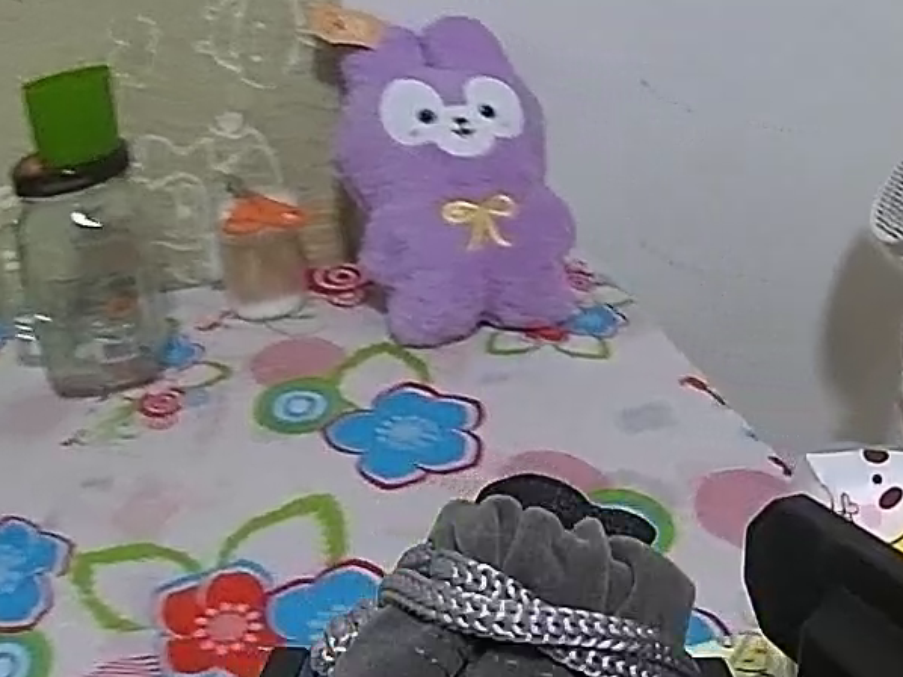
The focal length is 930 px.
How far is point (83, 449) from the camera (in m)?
0.473
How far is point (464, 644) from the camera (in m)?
0.097
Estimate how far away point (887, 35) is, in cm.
70.6
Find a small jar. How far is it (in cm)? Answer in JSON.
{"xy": [257, 225], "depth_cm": 53.9}
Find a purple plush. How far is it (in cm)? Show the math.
Location: (443, 138)
Opposite edges: (359, 203), (544, 158)
Size in the image = √((544 − 359)² + (203 − 158)²) = 190 px
Actual size ≈ 11.9 cm
Distance from the camera = focal length × actual size ÷ size in the image = 930 × 11.9 ÷ 190 = 58.2 cm
